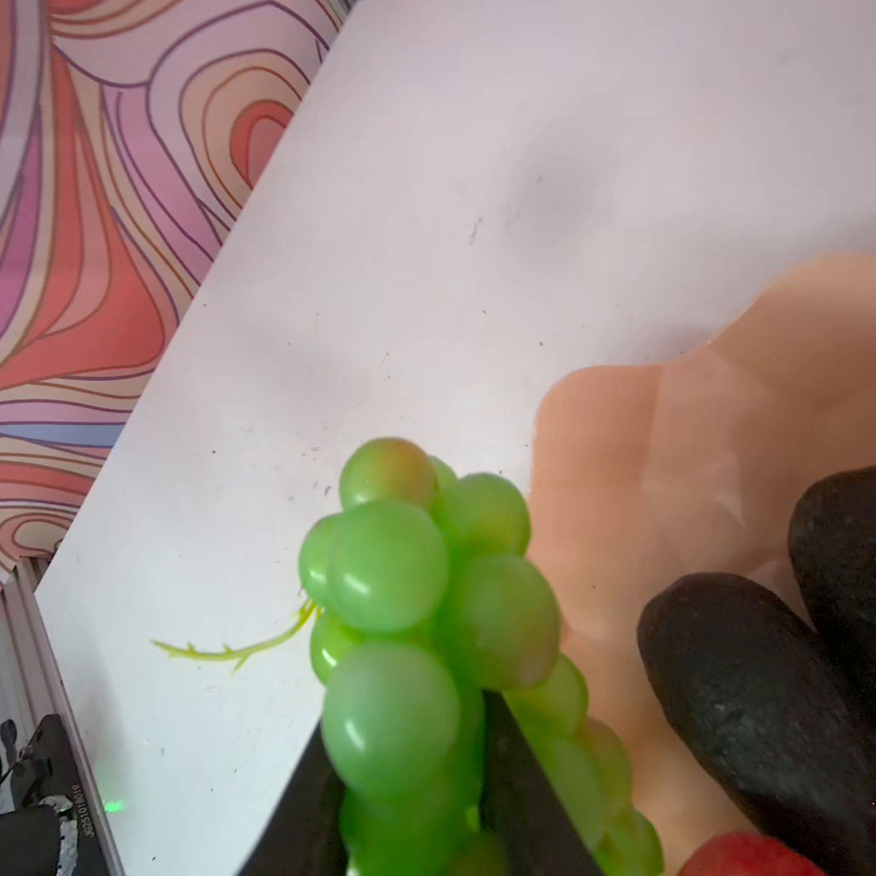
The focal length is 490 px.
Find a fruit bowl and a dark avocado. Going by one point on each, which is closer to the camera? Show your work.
Fruit bowl: at (856, 372), depth ≈ 18.1 cm
Dark avocado: at (764, 709), depth ≈ 15.2 cm
Comparison: 15.2 < 18.1
Closer: dark avocado
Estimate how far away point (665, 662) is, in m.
0.172
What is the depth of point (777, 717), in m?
0.151
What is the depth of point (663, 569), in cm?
21.9
